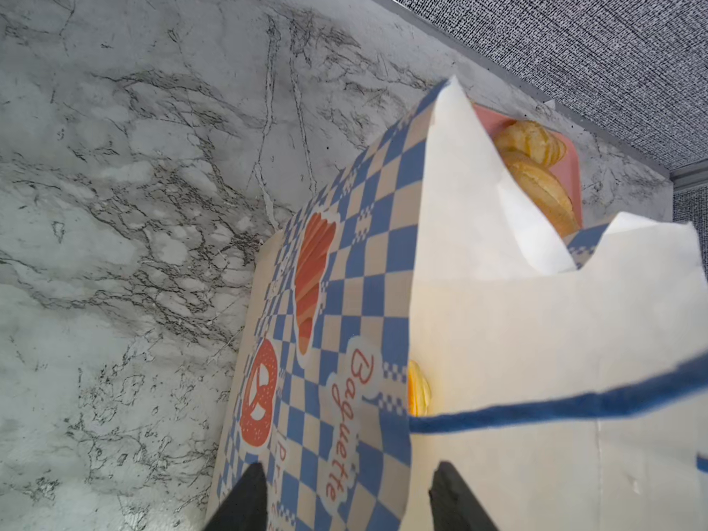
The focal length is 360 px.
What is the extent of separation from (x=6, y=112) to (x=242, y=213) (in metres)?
0.184

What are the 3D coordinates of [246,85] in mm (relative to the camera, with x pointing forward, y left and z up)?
(356, 106, 165)

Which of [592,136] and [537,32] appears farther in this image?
[592,136]

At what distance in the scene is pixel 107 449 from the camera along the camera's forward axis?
0.272 m

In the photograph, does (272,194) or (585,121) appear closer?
(272,194)

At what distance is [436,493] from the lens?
8.4 cm

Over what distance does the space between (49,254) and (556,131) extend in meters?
0.643

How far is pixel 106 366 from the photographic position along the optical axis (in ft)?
0.912

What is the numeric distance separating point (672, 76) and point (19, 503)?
2.805 feet

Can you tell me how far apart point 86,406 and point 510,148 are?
0.506 metres

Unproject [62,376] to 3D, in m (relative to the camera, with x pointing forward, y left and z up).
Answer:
(0.265, 0.223, -0.079)

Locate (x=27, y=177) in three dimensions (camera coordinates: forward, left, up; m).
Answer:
(0.270, 0.251, 0.063)

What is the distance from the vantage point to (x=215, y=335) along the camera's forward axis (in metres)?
0.317

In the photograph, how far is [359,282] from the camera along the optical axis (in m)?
0.103

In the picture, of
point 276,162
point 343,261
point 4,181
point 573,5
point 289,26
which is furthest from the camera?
point 573,5

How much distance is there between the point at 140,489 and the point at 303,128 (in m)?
0.341

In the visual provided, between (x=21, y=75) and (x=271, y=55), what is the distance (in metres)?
0.208

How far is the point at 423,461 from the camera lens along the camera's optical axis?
0.196 metres

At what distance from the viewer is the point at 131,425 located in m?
0.281

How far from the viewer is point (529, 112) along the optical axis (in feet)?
1.763

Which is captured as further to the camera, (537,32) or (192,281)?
(537,32)

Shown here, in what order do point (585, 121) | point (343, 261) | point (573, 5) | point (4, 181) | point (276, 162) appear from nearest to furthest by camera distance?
1. point (343, 261)
2. point (4, 181)
3. point (276, 162)
4. point (573, 5)
5. point (585, 121)

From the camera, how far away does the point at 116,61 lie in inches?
12.06
